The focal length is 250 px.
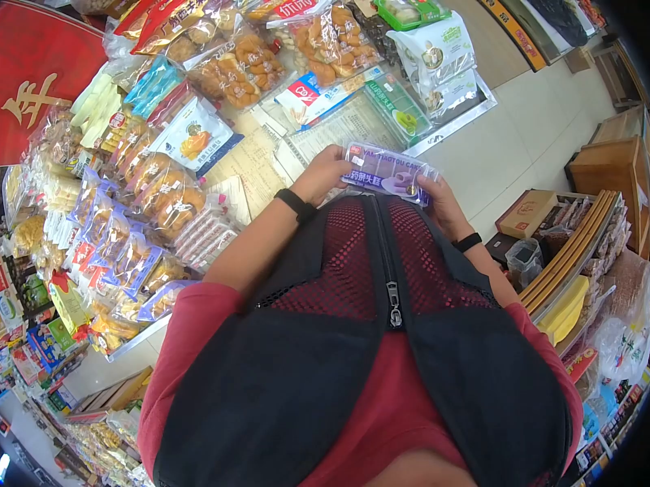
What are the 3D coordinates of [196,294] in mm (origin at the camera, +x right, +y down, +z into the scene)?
(-159, 65, 279)

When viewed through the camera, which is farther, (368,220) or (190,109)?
(190,109)

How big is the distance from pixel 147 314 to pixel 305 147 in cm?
56.5

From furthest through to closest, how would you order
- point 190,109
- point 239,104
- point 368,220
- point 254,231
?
point 239,104 > point 190,109 > point 254,231 > point 368,220

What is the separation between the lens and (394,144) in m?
0.529

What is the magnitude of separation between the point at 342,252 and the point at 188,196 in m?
0.439

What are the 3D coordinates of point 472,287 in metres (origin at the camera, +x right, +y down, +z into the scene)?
(0.149, 0.044, 0.217)

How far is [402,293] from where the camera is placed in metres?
0.202

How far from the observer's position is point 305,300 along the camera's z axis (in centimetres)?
21.4

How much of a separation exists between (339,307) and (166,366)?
176 millimetres

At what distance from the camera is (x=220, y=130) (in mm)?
479

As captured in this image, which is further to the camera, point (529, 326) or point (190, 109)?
point (190, 109)

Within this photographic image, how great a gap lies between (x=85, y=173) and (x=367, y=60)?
0.719 metres

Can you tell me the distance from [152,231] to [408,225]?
56.8 centimetres

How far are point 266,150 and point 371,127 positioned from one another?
24.9 cm

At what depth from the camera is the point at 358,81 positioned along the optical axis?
0.450m

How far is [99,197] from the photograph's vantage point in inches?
16.58

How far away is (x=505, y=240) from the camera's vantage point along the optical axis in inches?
47.07

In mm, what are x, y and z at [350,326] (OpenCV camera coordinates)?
(21, 65, 189)

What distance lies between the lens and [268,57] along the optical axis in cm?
41.5

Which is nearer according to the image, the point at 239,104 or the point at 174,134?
the point at 174,134

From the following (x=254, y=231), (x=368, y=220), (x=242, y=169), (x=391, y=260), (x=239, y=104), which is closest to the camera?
(x=391, y=260)

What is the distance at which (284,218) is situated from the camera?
370 mm
